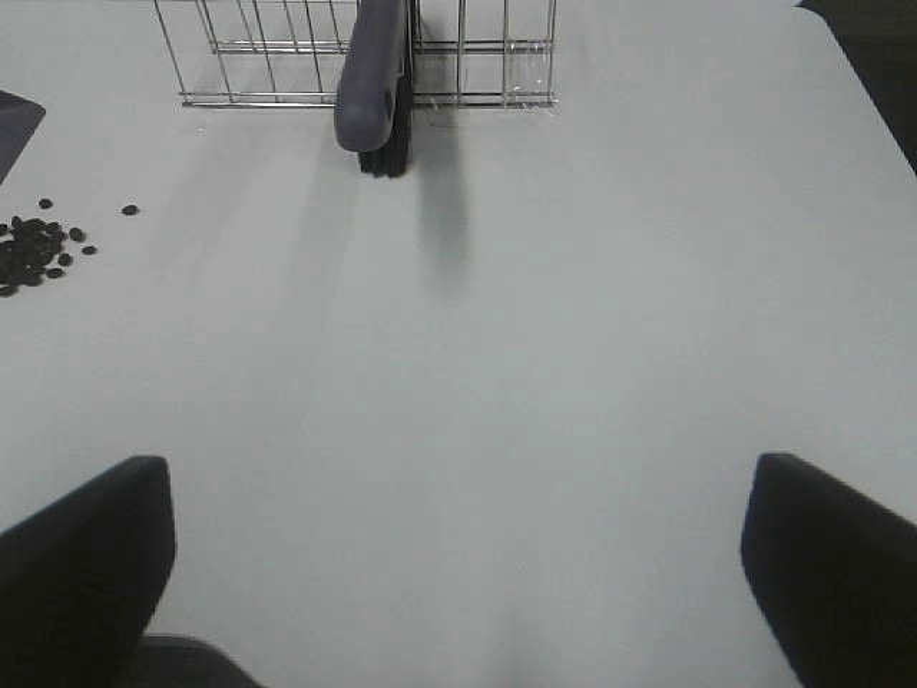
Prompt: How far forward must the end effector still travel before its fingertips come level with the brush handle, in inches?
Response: ~10.9 inches

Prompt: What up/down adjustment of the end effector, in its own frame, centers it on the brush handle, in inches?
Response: Up 2.1 inches

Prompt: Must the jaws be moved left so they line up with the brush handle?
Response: Yes

